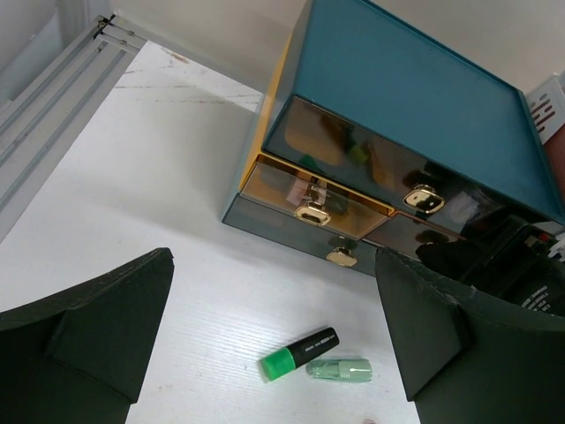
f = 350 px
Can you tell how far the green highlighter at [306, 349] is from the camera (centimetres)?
40.6 cm.
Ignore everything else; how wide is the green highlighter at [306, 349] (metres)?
0.026 m.
